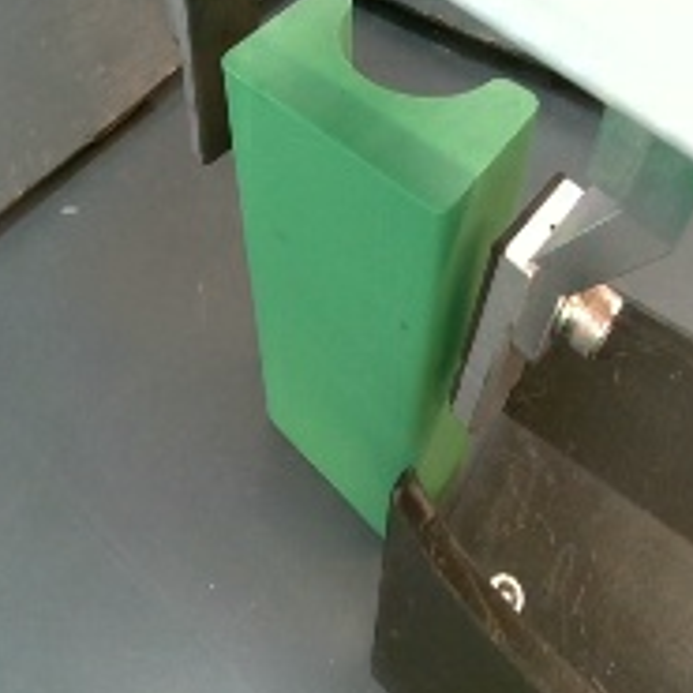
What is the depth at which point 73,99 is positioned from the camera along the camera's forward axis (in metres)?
0.264

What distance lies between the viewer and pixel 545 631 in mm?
162

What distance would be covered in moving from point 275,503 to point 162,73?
19.1 centimetres

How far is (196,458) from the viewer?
0.637 feet

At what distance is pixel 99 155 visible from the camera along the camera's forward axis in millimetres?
275

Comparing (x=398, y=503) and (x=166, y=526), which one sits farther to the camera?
(x=166, y=526)

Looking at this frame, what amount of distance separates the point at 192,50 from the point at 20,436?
0.123 m

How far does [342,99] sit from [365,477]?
0.260 feet

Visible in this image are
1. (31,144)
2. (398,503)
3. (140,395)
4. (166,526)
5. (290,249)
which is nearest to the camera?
(398,503)

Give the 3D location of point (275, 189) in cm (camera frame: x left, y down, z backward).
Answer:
(1.8, -2.9, -14.6)

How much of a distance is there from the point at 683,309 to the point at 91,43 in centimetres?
26.9

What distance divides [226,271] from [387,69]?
0.431ft

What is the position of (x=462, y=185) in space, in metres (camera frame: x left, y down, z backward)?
(-0.020, -0.021, -0.106)

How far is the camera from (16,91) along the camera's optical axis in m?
0.250

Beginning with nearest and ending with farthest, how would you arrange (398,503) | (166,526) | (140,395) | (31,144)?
(398,503) → (166,526) → (140,395) → (31,144)

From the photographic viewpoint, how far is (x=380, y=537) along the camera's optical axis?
0.182 m

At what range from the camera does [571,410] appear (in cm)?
18.8

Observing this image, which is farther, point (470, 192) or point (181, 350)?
point (181, 350)

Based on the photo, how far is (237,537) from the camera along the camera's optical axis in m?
0.181

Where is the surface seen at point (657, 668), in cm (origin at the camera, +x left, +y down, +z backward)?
(-8.1, 6.3, -15.8)

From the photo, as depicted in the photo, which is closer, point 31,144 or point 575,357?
point 575,357

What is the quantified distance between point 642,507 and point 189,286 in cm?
16.9

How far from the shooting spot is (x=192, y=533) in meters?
0.181
